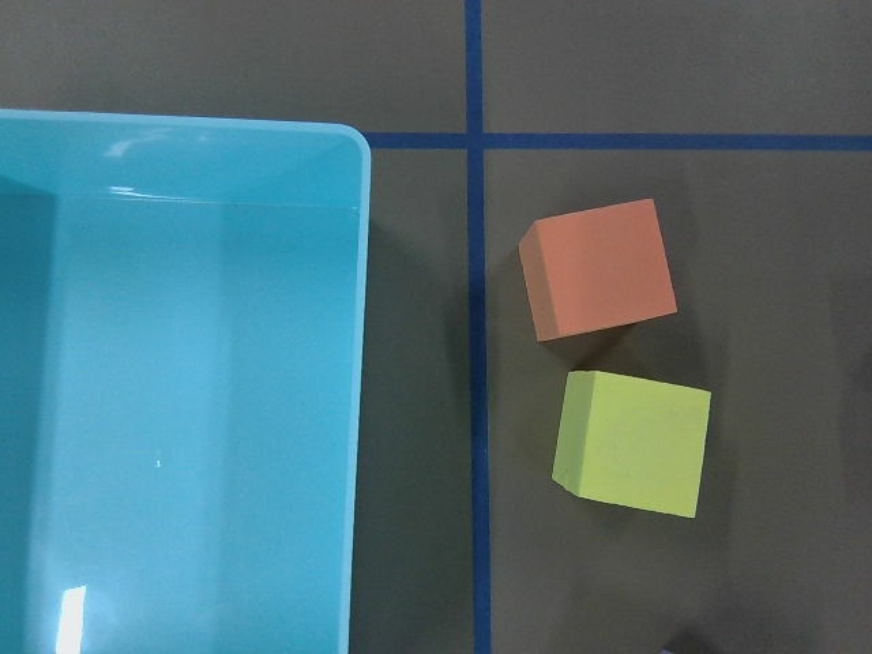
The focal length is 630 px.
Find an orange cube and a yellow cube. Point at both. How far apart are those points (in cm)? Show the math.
Orange cube: at (600, 270), depth ≈ 32.4 cm
Yellow cube: at (632, 443), depth ≈ 31.8 cm
Difference in the image plane ≈ 8.9 cm
Depth difference = 32.4 - 31.8 = 0.6 cm
Distance = √(difference in the image plane² + depth difference²) = √(8.9² + 0.6²) = 8.9 cm
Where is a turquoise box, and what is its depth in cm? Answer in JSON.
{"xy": [177, 380], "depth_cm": 36.4}
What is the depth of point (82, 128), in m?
0.283
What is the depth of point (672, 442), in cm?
31.9
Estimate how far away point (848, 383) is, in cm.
38.2
